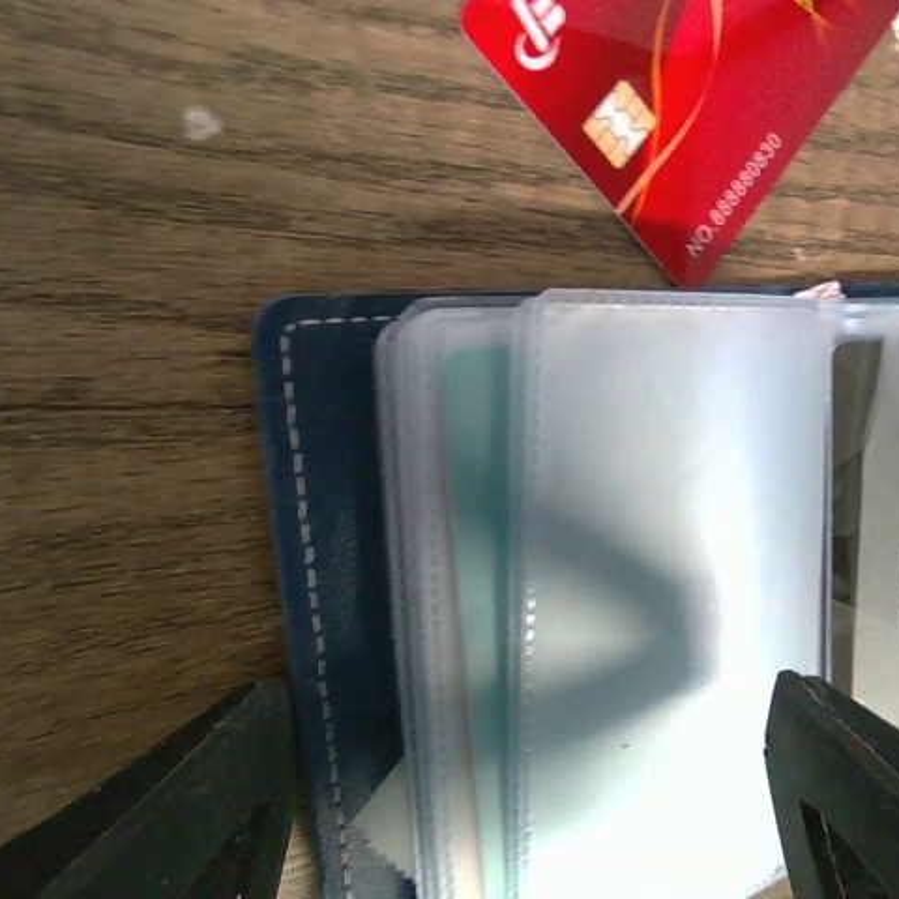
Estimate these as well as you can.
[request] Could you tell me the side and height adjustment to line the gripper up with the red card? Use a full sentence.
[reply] To point right at the red card, I need to shift 2.3 centimeters right and 7.4 centimeters up.
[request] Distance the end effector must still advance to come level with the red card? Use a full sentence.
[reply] The forward distance from the fingertips along the gripper's pointing direction to the red card is 5.5 centimeters.
